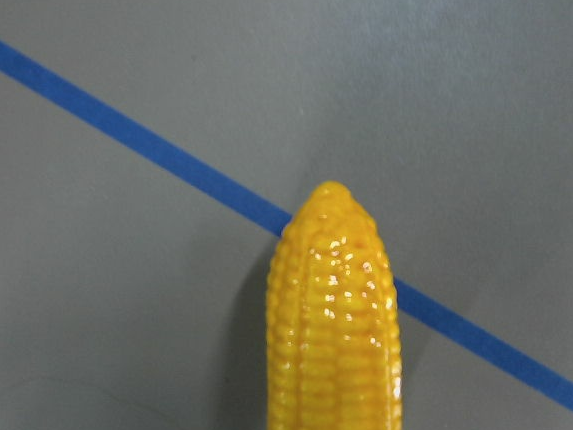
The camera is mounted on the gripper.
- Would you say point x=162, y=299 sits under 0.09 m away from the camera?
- no
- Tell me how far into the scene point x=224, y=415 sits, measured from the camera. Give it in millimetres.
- 184 mm
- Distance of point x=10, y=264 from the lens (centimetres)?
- 17.9 cm
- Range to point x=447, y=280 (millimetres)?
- 180 mm
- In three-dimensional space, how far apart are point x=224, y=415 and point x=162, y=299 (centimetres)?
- 5.2 cm
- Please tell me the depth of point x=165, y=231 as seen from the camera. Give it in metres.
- 0.178 m
